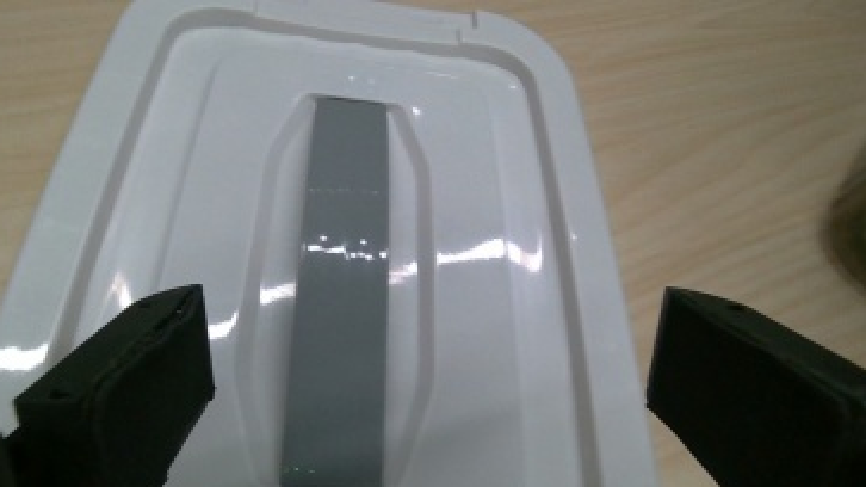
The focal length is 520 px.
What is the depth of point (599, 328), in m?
0.15
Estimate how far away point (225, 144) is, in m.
0.17
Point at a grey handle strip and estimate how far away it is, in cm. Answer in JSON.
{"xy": [347, 287], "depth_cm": 13.8}
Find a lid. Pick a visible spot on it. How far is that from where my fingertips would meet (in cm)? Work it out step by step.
Where the fingertips would meet: pixel (427, 320), depth: about 11.4 cm
Lid: pixel (237, 144), depth: about 16.6 cm
Forward = object depth - fingertip depth = 16.6 - 11.4 = 5.2 cm
Right of the fingertips: about -5.7 cm
Down from the fingertips: about -5.3 cm
Distance = sqrt(forward^2 + right^2 + down^2) = sqrt(5.2^2 + (-5.7)^2 + (-5.3)^2) = 9.4 cm
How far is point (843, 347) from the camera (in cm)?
17.4
